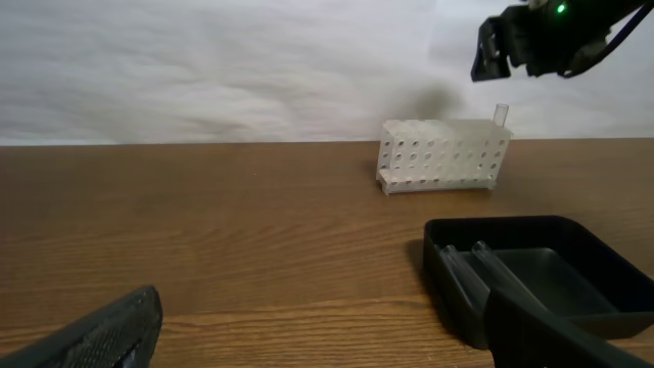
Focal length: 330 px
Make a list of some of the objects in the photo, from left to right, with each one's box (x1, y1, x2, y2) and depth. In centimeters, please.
white test tube rack: [377, 104, 512, 194], 47.1 cm
black plastic tray: [423, 216, 654, 349], 35.2 cm
clear test tube: [440, 245, 489, 313], 32.5 cm
clear test tube: [472, 241, 547, 310], 35.2 cm
clear test tube: [493, 104, 509, 127], 48.5 cm

